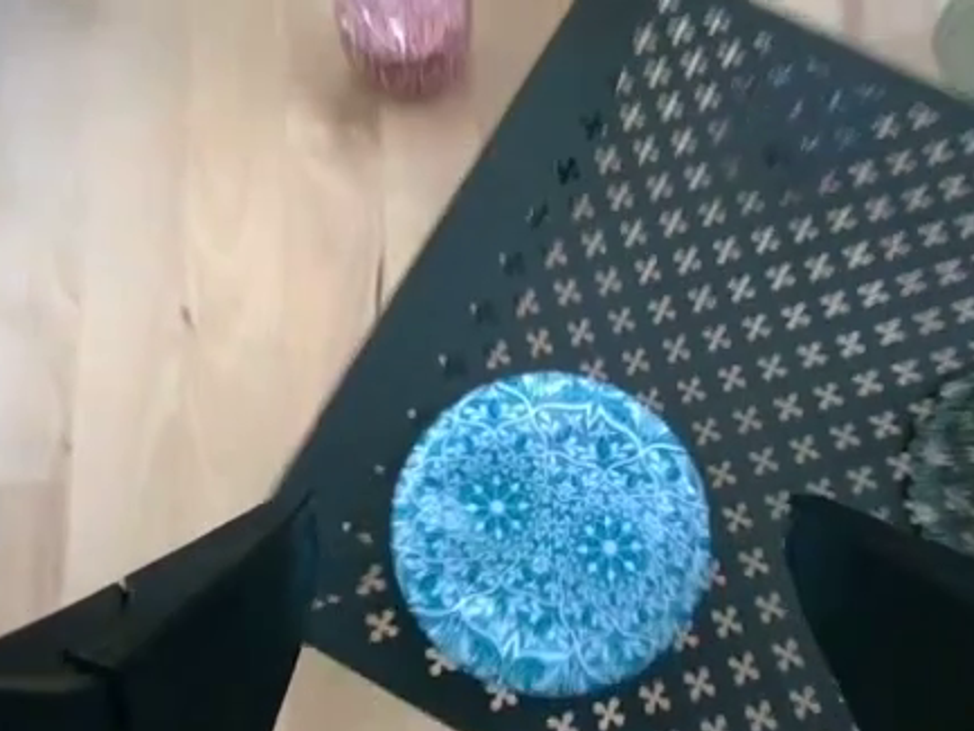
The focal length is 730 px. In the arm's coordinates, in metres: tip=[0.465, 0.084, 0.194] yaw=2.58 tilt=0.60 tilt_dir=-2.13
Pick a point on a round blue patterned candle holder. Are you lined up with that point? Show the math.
Round blue patterned candle holder: at (549, 502)
Spot straight below the gripper: (551, 543)
Error right in the image ≈ 0.000 m
Error up in the image ≈ 0.007 m
Image right, in the arm's axes = (cos(yaw), sin(yaw)) = (cos(2.58), sin(2.58)) = (-0.846, 0.533)
Image up, in the arm's axes = (-sin(yaw), cos(yaw)) = (-0.533, -0.846)
Move = error right * image right + error up * image up = 0.000 * (-0.846, 0.533) + 0.007 * (-0.533, -0.846) = (-0.004, -0.006) m
New position = tip + move = (0.465, 0.084) + (-0.004, -0.006) = (0.461, 0.078) m
Length of the move = sqrt((-0.004)^2 + (-0.006)^2) = 0.007 m
Lined up (within 0.02 m)? 0.007 < 0.02, so yes
